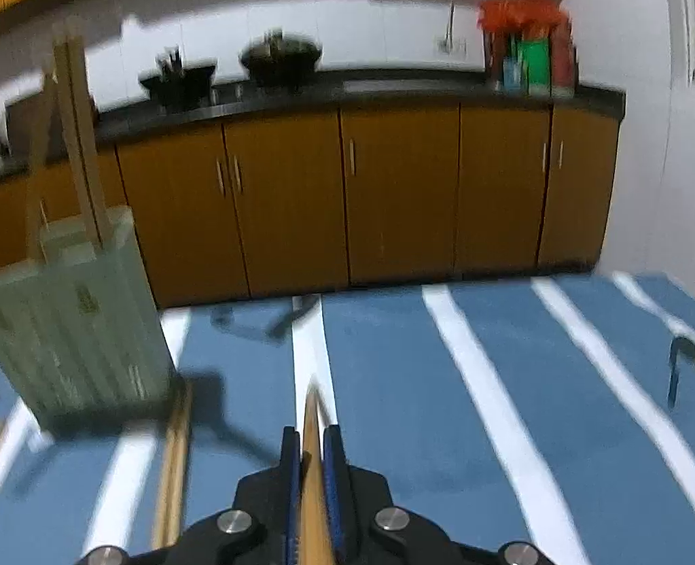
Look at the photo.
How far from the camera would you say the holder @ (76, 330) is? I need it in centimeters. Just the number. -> 22.9
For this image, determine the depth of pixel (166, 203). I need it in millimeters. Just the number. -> 1354
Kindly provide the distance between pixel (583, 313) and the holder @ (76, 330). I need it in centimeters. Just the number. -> 45.7
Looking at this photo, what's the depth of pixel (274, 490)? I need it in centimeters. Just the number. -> 8.5
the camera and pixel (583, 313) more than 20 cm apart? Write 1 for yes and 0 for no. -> 1
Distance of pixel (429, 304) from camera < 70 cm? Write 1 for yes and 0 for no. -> 1
